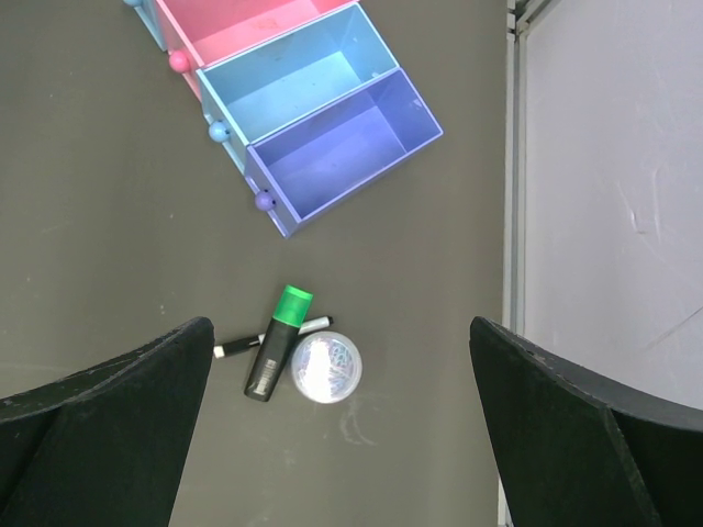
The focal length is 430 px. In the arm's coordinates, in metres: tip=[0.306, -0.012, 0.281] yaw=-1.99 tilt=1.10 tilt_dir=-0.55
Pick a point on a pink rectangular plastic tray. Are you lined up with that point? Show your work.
Pink rectangular plastic tray: at (205, 32)
Where the gripper would land if lowered vertically: (276, 346)
Error right in the image ≈ -0.080 m
Error up in the image ≈ 0.305 m
Image right, in the arm's axes = (cos(yaw), sin(yaw)) = (cos(-1.99), sin(-1.99)) = (-0.407, -0.913)
Image up, in the arm's axes = (-sin(yaw), cos(yaw)) = (0.913, -0.407)
Move = error right × image right + error up × image up = -0.080 × (-0.407, -0.913) + 0.305 × (0.913, -0.407) = (0.311, -0.051) m
Goal = tip + move = (0.306, -0.012) + (0.311, -0.051) = (0.617, -0.063) m
Distance to move = √(0.311² + (-0.051)²) = 0.315 m
Lined up (within 0.02 m)? 0.315 ≥ 0.02, so no
